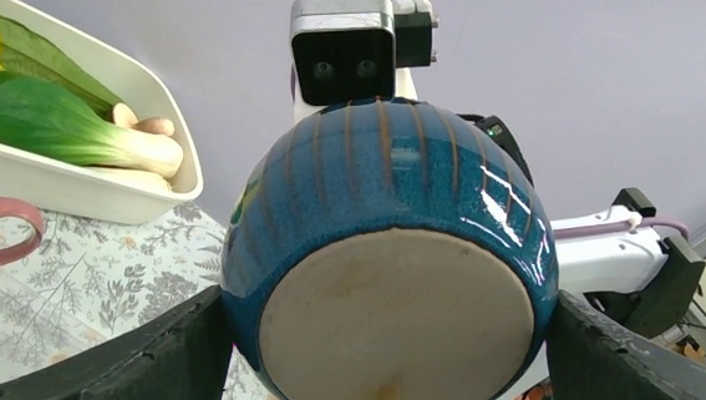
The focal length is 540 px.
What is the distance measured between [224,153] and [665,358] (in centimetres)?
78.2

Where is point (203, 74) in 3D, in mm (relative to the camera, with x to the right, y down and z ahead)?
(-208, -175, 780)

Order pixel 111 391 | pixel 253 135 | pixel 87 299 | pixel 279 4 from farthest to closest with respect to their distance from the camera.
1. pixel 253 135
2. pixel 279 4
3. pixel 87 299
4. pixel 111 391

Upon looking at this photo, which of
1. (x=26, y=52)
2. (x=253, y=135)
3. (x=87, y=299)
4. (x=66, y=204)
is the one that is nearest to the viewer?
(x=87, y=299)

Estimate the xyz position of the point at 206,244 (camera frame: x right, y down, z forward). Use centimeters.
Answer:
(-19.5, 6.1, 73.1)

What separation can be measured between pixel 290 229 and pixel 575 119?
2.454 ft

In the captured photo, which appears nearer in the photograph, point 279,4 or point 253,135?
point 279,4

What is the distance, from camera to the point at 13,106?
1.712 ft

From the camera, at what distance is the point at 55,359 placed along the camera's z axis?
47.1cm

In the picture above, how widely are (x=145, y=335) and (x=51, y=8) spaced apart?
794 mm

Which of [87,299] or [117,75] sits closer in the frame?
[87,299]

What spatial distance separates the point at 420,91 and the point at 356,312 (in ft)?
2.24

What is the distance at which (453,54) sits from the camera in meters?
0.74

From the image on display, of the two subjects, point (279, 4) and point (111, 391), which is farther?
point (279, 4)

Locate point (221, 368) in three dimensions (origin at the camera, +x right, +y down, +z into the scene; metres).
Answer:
(-0.033, 0.042, 0.135)

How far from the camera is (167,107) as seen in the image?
0.76 m

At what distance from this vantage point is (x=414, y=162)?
10.9cm

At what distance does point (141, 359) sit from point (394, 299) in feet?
0.16

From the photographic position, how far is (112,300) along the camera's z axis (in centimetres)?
55.9

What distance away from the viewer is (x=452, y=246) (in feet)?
0.34

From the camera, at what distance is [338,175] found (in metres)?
0.11

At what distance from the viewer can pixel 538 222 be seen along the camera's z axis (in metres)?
0.12

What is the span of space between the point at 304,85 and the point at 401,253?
0.15m
